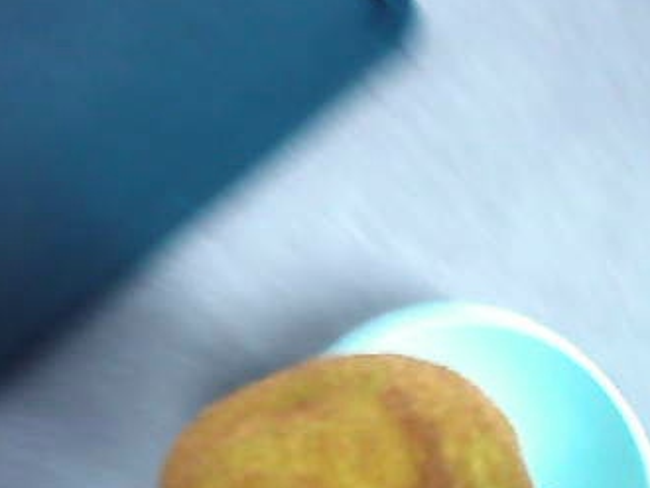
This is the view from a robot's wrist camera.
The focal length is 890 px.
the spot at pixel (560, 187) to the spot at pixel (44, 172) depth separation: 5.1 centimeters
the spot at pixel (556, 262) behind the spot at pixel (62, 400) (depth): 6.4 centimeters
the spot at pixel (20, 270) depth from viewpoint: 30.9 centimeters
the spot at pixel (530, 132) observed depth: 38.4 centimeters
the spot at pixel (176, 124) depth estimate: 34.5 centimeters
